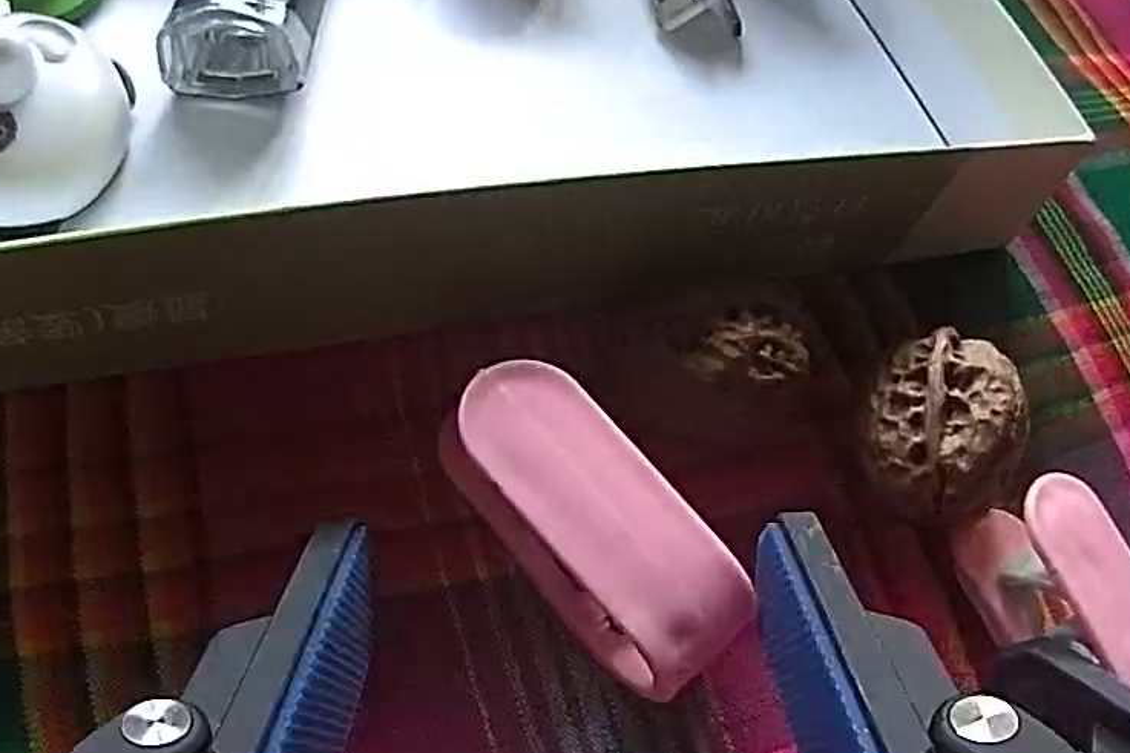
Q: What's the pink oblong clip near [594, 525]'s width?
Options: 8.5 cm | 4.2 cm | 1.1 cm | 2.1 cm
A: 2.1 cm
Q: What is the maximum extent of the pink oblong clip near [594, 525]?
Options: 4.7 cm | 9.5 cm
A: 4.7 cm
